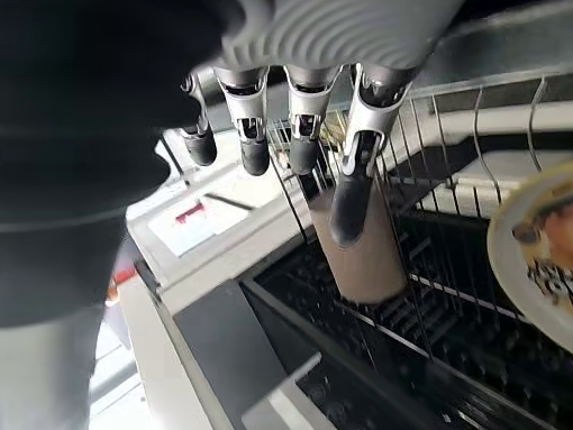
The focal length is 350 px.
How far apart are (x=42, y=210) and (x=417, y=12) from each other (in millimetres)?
77

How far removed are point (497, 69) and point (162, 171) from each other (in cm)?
14.4

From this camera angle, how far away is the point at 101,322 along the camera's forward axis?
0.207 feet

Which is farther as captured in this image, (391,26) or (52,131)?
(391,26)

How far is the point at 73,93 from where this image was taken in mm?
46

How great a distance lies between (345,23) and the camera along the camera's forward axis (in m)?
0.074

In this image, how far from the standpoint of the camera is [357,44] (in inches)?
3.16

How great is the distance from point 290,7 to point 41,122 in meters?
0.049

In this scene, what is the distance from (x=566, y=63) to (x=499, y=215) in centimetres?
20.5

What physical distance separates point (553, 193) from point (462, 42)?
0.634ft

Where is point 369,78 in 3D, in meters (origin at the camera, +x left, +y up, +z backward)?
(-0.024, 0.040, -0.105)

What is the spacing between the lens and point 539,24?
126mm

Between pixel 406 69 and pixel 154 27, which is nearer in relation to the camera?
pixel 154 27

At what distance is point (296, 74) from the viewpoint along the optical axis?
13.1 centimetres

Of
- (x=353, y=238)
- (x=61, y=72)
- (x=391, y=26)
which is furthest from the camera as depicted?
(x=353, y=238)

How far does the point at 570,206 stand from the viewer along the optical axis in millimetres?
278

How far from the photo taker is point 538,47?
0.130 m

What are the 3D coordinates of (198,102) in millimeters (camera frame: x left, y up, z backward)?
(17, 21, -67)

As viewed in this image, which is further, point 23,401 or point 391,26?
point 391,26

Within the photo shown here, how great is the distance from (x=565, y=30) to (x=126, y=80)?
5.63 inches

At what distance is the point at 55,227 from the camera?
0.050m

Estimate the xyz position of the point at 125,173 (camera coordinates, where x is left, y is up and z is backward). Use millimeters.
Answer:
(26, 7, -55)

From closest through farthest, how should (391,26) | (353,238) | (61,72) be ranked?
(61,72), (391,26), (353,238)
